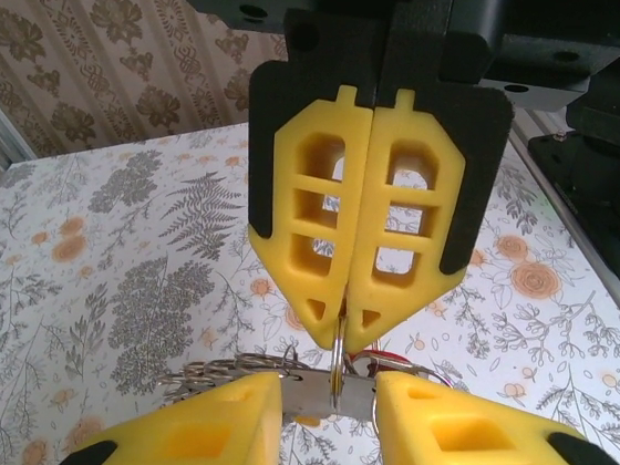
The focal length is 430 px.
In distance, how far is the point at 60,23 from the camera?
1.924 ft

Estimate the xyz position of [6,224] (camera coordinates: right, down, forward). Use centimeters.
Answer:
(-39.4, -1.1, 56.6)

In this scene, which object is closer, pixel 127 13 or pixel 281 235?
pixel 281 235

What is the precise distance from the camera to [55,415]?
0.361m

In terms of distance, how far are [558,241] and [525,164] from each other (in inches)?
4.69

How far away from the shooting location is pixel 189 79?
64.7 centimetres

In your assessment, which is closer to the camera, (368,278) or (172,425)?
(172,425)

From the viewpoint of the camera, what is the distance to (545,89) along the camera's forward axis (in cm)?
11.3

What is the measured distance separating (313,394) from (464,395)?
55 mm

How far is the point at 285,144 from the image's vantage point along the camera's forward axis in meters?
0.092

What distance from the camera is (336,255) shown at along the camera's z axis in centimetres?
9.9

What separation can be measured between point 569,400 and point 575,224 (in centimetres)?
18.2

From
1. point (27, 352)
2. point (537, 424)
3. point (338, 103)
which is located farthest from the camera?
point (27, 352)

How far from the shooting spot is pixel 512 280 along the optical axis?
37.4 cm

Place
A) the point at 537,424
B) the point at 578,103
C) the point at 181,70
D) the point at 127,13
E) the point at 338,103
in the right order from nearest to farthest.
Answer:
the point at 537,424 < the point at 338,103 < the point at 578,103 < the point at 127,13 < the point at 181,70

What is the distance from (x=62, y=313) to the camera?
439mm

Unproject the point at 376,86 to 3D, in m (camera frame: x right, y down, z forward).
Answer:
(0.013, -0.029, 0.084)

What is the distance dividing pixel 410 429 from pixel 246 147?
1.828ft

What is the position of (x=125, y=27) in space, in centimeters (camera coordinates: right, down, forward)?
(-25.1, -28.0, 59.1)

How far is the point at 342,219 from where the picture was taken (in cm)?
9.5

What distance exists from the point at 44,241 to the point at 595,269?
1.944 feet

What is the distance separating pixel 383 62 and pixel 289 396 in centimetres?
9.2
